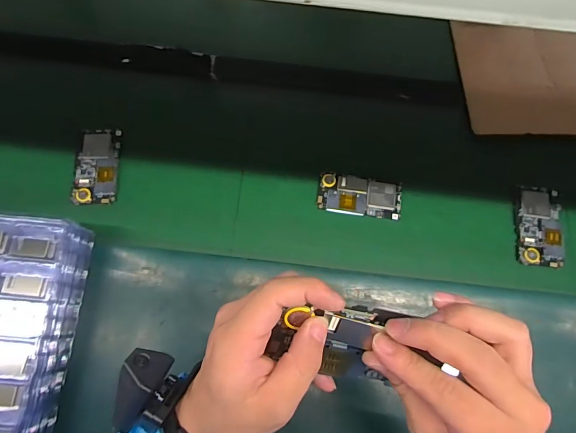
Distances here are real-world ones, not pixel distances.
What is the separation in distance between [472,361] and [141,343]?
1.362 feet

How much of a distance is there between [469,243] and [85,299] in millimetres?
556

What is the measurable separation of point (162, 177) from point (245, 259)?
0.608 feet

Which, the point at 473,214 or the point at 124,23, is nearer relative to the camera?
the point at 473,214

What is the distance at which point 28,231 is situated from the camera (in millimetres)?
460

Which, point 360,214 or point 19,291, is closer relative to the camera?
point 19,291

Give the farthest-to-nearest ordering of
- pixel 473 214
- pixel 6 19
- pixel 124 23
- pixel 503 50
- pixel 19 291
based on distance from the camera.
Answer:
1. pixel 124 23
2. pixel 6 19
3. pixel 503 50
4. pixel 473 214
5. pixel 19 291

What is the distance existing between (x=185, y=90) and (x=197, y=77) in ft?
0.099

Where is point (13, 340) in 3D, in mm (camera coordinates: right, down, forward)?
(-321, 146, 418)

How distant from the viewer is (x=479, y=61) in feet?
2.134

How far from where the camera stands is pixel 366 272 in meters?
0.533

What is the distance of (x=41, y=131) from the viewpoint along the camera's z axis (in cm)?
98.7

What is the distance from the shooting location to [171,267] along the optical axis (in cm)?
51.2

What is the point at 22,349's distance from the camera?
1.362 feet

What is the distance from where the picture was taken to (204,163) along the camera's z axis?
619mm

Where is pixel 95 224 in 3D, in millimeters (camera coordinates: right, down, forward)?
(-278, 13, 527)

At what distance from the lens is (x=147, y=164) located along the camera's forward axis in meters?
0.577

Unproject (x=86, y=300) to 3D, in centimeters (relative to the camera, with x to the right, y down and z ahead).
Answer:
(-28.0, 11.6, 50.1)

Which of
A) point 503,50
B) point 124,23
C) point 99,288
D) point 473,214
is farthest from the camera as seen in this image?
point 124,23

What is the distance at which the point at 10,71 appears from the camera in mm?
881

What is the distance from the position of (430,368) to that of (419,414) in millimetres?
37

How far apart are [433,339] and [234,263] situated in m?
0.344

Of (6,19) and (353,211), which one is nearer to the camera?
(353,211)
